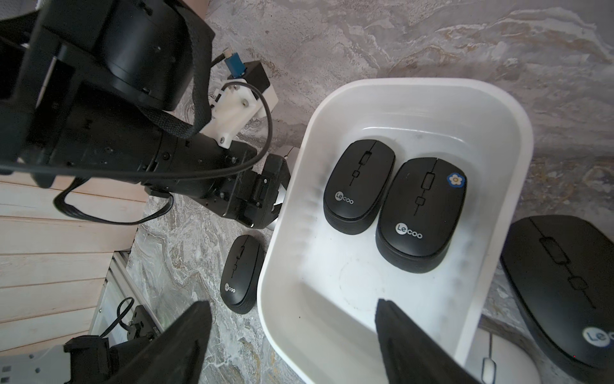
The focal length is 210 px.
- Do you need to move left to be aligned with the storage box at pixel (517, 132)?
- no
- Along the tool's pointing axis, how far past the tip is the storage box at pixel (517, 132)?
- 7.4 cm
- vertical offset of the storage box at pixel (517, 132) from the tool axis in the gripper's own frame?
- 5.7 cm up
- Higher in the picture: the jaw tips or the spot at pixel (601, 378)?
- the jaw tips
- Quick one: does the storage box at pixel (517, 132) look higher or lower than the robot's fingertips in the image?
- higher
